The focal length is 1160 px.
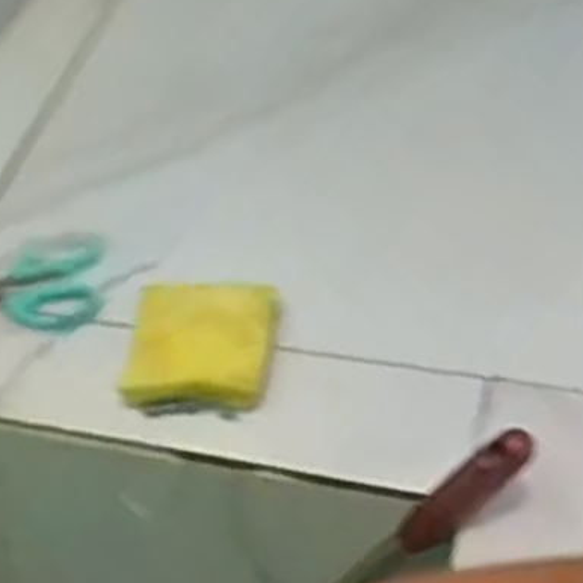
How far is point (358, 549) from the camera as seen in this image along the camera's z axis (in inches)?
23.34

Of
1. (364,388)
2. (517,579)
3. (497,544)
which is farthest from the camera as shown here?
(364,388)

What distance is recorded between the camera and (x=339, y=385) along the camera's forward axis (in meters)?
0.61

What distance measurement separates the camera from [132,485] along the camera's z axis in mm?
625

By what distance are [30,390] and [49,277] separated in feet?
0.24

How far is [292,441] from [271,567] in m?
0.08

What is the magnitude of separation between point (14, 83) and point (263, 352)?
36.4 cm

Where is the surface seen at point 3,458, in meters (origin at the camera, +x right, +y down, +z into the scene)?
(-0.154, 0.090, 0.638)

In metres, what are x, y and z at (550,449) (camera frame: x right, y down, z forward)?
(0.123, 0.075, 0.549)

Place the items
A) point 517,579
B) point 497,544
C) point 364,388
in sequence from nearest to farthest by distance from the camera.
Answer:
point 517,579 < point 497,544 < point 364,388

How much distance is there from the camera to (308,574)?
62.3cm

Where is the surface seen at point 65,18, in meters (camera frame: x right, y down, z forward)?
(-0.164, -0.199, 0.860)

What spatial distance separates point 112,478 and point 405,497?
6.29 inches

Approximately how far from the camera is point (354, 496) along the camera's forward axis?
577mm

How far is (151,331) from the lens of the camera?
2.074 feet

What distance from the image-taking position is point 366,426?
0.59 m

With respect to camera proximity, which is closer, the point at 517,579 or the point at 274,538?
the point at 517,579

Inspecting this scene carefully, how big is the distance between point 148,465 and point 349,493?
0.353 ft

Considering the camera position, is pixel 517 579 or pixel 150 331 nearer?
pixel 517 579

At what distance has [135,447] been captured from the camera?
0.61 metres

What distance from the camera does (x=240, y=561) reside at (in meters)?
0.64

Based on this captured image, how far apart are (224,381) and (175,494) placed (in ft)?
0.22
